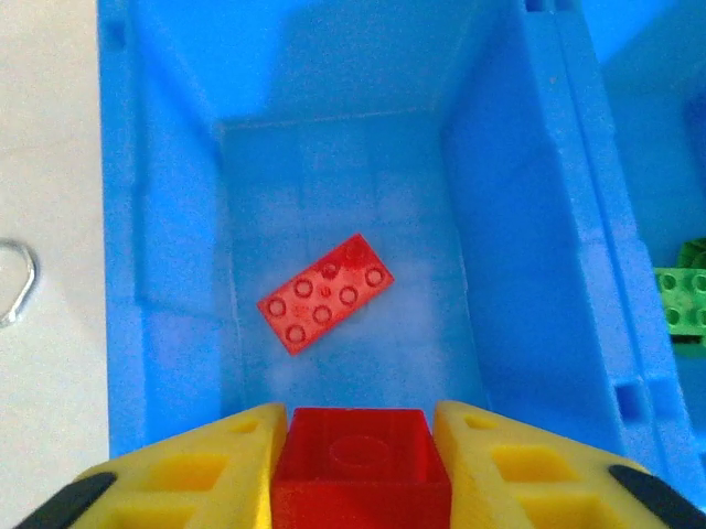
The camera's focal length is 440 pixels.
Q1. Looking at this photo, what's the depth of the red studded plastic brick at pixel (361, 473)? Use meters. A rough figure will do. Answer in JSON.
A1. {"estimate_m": 0.08}

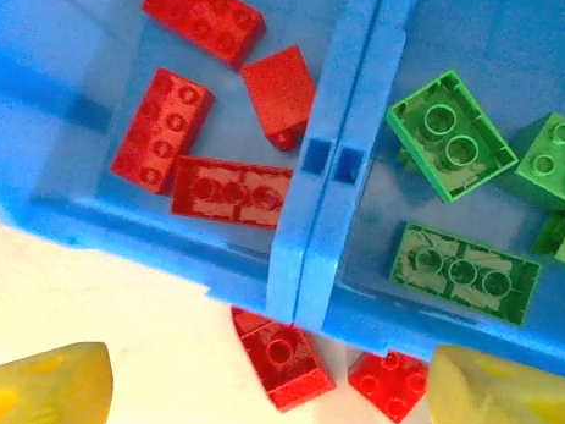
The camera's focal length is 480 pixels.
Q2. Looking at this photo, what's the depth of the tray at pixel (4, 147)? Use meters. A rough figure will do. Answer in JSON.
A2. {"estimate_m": 0.20}

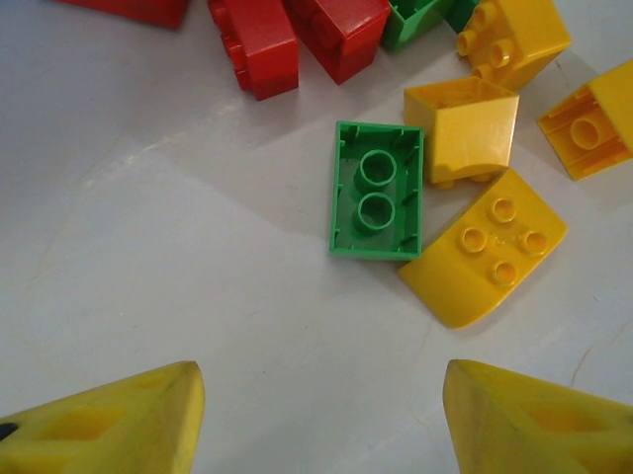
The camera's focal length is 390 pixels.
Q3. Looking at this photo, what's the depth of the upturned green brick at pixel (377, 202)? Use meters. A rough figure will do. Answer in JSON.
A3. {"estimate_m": 0.14}

